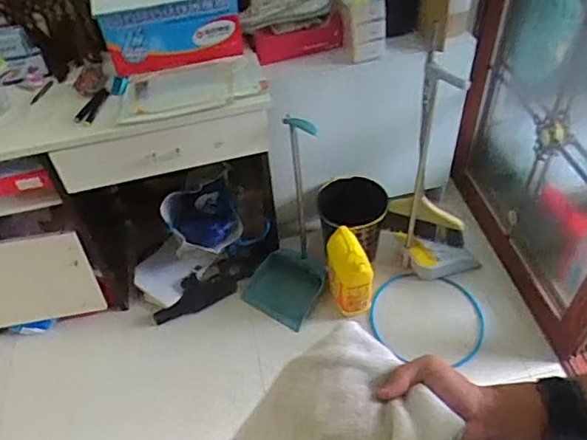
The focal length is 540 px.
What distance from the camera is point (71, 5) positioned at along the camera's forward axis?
4.446 feet

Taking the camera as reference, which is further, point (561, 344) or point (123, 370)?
point (123, 370)

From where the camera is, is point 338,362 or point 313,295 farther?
point 313,295

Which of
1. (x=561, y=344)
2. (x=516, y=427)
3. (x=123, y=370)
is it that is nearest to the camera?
(x=516, y=427)

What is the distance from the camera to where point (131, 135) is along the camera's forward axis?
1.269 meters

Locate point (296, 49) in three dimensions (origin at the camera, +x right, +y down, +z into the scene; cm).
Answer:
(0.8, -41.5, 130.2)

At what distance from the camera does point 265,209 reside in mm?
1715

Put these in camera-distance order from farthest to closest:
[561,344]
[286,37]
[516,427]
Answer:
[561,344]
[286,37]
[516,427]

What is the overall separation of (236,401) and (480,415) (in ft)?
3.943

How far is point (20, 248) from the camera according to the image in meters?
1.500

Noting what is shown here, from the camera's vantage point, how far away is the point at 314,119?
53.60 inches

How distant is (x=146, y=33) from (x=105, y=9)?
0.100m

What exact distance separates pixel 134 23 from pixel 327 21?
44.3 cm

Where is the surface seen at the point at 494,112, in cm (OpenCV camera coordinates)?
(58.3, -31.2, 156.0)

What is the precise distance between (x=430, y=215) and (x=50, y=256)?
110.7cm

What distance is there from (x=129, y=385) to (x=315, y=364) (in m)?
1.280

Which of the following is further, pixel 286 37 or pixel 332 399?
pixel 286 37

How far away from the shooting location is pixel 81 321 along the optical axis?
67.55 inches

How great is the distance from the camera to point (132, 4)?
1.212 metres

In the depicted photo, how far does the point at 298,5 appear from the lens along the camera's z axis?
1.192 m

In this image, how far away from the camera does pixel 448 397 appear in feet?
1.649

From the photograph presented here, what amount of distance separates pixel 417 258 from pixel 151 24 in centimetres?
101.9

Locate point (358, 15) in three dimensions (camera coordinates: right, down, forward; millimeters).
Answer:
(144, -454, 1193)
